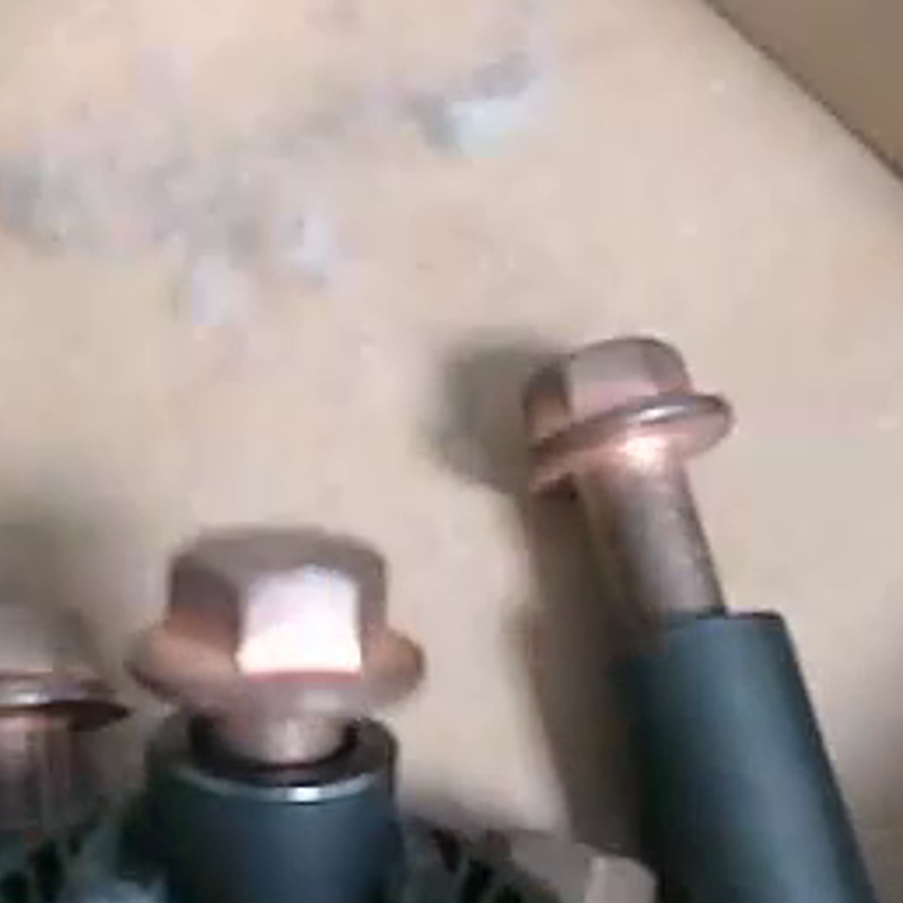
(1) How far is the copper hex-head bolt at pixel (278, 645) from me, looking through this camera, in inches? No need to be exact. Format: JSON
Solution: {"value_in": 4}
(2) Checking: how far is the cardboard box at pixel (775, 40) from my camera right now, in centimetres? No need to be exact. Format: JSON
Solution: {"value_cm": 18}
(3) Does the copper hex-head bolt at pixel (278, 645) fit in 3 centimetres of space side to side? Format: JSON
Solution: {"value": true}
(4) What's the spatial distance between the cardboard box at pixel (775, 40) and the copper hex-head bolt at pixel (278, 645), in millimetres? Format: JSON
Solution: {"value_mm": 111}
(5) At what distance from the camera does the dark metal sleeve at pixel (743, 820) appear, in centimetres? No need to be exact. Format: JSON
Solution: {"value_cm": 13}
